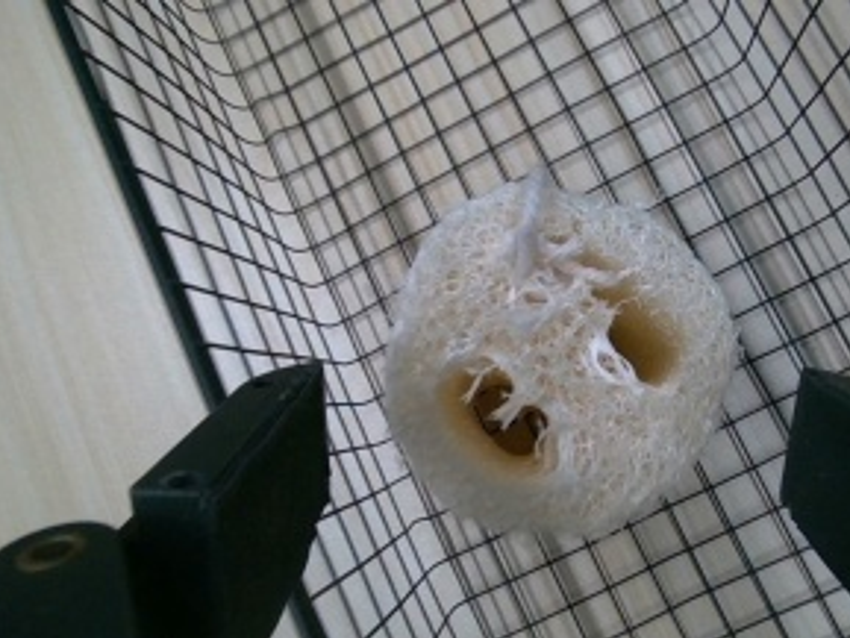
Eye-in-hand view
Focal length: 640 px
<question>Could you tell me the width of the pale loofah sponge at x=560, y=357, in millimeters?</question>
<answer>To fit around the pale loofah sponge at x=560, y=357, the fingers should spread 58 mm.</answer>
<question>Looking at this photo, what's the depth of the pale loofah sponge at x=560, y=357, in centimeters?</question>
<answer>From the lens, the pale loofah sponge at x=560, y=357 is about 10.8 cm away.</answer>
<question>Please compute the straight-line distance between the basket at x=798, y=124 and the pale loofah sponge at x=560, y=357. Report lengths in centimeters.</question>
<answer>The straight-line distance between the basket at x=798, y=124 and the pale loofah sponge at x=560, y=357 is 12.6 cm.</answer>
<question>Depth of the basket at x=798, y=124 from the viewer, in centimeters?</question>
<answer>In this image, the depth of the basket at x=798, y=124 is roughly 18.3 cm.</answer>
